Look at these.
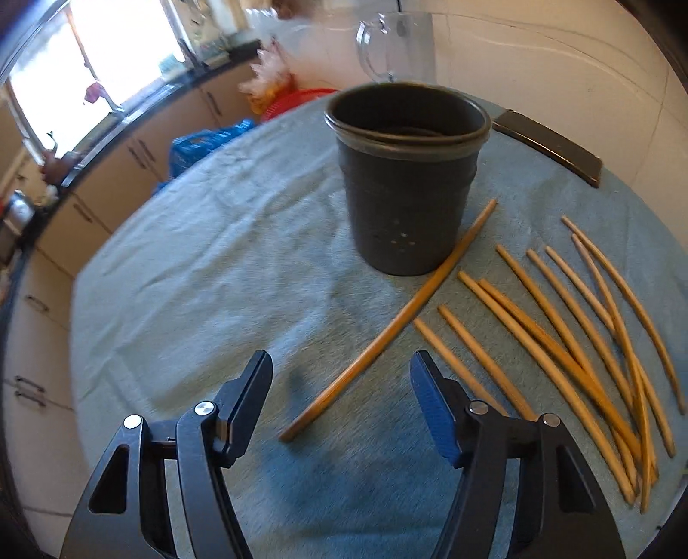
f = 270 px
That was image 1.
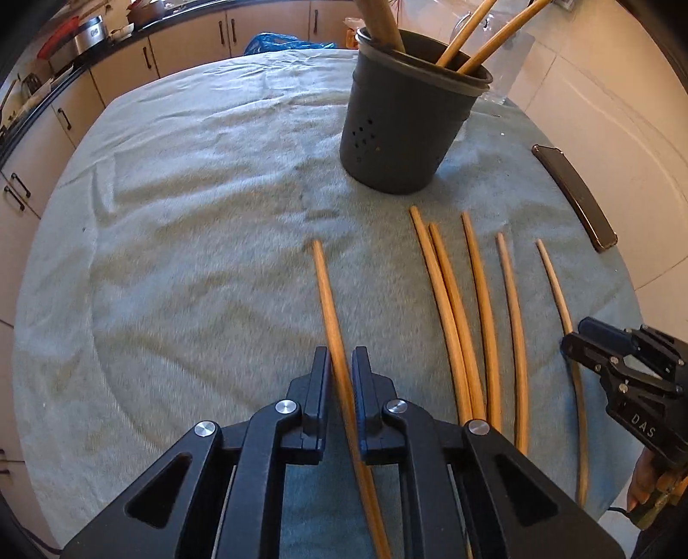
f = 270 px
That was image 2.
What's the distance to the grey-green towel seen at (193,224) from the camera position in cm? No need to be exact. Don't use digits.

Fifteen centimetres.

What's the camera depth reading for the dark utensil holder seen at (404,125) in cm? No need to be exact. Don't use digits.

Twelve centimetres.

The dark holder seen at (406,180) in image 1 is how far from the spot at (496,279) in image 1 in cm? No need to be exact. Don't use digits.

Ten centimetres.

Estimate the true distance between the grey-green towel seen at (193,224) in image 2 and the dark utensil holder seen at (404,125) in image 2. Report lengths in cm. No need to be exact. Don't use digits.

Fourteen centimetres.

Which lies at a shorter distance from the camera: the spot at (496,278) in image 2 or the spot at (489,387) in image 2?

The spot at (489,387) in image 2.

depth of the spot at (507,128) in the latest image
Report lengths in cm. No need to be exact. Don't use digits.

Twenty-six centimetres.

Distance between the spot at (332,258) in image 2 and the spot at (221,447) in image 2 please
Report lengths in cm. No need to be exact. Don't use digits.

Eleven centimetres.

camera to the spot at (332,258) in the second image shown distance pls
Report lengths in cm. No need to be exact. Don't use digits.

Fifteen centimetres.

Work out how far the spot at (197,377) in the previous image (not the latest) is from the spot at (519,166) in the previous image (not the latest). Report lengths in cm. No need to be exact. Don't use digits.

Thirty-five centimetres.

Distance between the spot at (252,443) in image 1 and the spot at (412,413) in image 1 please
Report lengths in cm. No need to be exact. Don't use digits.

Nine centimetres.

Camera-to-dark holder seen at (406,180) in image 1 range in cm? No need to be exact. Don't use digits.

Ten centimetres.

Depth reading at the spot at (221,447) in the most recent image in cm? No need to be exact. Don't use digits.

Six centimetres.

